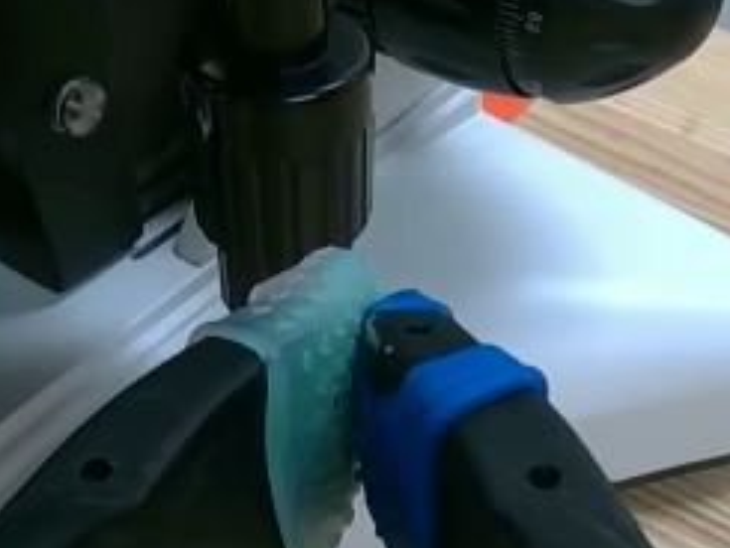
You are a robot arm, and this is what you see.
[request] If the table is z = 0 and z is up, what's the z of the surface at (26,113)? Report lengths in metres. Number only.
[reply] 0.114
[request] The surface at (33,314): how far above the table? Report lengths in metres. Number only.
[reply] 0.073
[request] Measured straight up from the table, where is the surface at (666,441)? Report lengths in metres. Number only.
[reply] 0.023
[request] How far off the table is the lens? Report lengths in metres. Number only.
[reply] 0.220
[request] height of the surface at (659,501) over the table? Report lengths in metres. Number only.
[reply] 0.000
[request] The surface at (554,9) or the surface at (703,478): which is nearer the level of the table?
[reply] surface at (703,478)
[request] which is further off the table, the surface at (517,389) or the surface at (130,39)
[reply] surface at (517,389)
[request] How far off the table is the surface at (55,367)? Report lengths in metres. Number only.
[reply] 0.071
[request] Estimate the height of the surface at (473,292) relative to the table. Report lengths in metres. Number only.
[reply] 0.055
